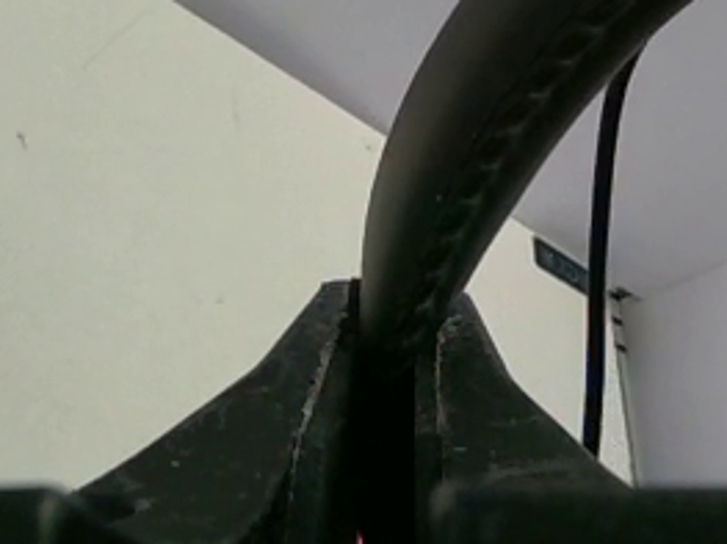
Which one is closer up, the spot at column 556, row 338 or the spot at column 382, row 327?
spot at column 382, row 327
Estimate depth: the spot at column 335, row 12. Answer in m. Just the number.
0.77
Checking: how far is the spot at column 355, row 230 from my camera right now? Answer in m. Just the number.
0.80
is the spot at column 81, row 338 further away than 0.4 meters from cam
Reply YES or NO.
YES.
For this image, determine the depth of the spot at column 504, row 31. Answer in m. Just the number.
0.10
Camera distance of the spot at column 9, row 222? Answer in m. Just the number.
0.59
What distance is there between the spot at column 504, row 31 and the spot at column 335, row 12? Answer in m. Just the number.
0.69
